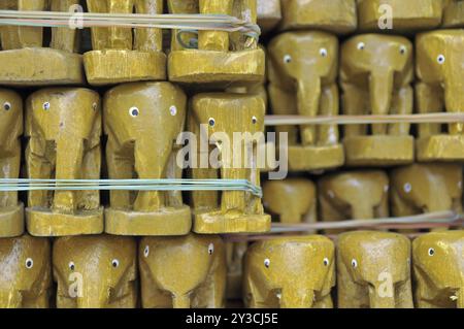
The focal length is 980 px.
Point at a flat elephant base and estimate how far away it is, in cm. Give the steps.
Pixel: (217, 66)
Endpoints: (168, 67), (264, 66)
Size in the image = √((264 - 168)² + (67 - 66)²) = 96 px
Physical size ≈ 6.1 cm
Depth = focal length · physical size / size in the image = 980 · 6.1 / 96 = 62.3 cm
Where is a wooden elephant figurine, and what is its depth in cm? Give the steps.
Pixel: (135, 158)
Endpoints: (142, 83), (147, 234)
Size in the image = √((147 - 142)² + (234 - 83)²) = 151 px
Physical size ≈ 9.8 cm
Depth = focal length · physical size / size in the image = 980 · 9.8 / 151 = 63.6 cm
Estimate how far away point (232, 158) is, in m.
0.640
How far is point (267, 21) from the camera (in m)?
0.705
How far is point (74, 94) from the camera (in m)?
0.632
